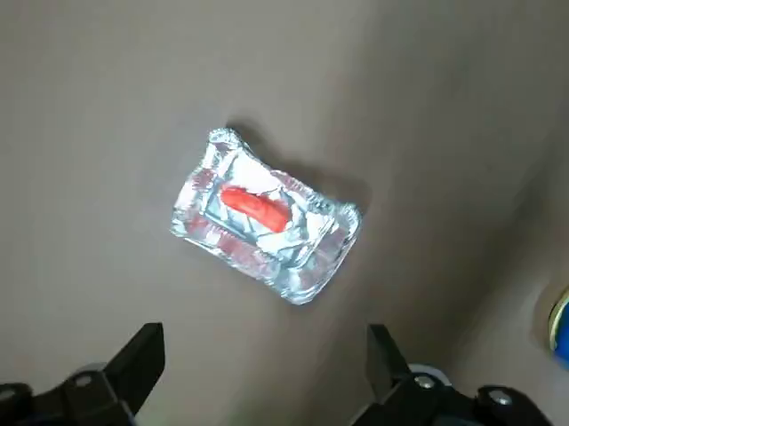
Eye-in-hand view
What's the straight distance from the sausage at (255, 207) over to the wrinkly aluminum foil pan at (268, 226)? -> 32mm
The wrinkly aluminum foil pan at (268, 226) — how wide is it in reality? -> 141mm
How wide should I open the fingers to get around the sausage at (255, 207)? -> 33mm
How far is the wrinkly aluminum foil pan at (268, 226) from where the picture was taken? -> 462mm
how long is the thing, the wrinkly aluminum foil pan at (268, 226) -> 221mm
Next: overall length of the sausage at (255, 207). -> 92mm
